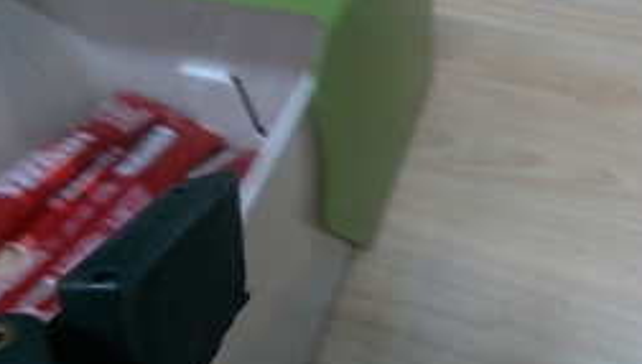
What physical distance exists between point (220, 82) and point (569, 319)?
0.172m

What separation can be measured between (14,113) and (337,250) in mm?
135

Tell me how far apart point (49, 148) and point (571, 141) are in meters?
0.238

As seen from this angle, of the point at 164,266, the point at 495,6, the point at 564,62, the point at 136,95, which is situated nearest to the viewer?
the point at 164,266

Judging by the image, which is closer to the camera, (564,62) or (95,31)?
(95,31)

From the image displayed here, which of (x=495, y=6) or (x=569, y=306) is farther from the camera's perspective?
(x=495, y=6)

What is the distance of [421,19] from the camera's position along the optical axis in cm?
25.9

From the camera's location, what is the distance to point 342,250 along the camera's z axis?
9.24 inches

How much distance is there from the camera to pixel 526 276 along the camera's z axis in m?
0.234

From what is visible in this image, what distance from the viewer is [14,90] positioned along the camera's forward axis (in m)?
0.228

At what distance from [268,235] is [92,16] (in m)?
0.128

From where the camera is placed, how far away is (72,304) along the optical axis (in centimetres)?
6.6

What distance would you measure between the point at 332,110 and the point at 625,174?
172 millimetres

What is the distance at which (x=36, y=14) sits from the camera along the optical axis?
0.746 feet

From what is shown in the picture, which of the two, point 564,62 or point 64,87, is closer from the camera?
point 64,87

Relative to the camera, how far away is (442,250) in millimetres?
249

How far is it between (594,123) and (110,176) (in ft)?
0.766

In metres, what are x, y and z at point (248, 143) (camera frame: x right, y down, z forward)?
(-0.031, -0.017, 0.253)

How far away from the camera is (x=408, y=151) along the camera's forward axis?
0.288 metres

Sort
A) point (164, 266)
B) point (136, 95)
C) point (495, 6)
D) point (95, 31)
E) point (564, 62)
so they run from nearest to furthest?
point (164, 266), point (95, 31), point (136, 95), point (564, 62), point (495, 6)

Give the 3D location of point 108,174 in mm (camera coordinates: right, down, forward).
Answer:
(-80, -3, 226)

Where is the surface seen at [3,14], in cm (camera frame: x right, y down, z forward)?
(-11.3, -6.1, 21.8)

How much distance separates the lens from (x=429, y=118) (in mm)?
299
